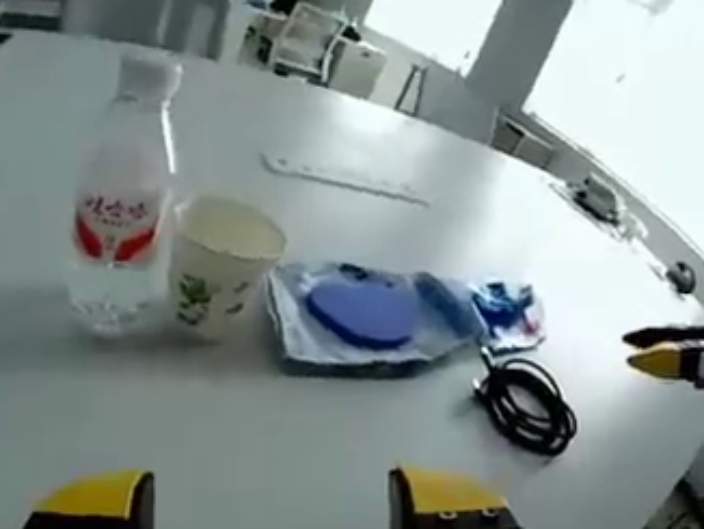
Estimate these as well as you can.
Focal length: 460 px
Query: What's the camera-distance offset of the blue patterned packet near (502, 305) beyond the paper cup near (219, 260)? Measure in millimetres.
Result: 248
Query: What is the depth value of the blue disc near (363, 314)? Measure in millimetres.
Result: 385
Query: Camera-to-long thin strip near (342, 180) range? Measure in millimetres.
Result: 654
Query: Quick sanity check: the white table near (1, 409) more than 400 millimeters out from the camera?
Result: No.
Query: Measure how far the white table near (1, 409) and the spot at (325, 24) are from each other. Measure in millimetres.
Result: 3565
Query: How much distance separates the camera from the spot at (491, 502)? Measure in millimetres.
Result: 93
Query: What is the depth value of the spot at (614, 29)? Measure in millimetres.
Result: 2342
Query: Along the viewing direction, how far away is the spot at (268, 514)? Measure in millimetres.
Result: 218
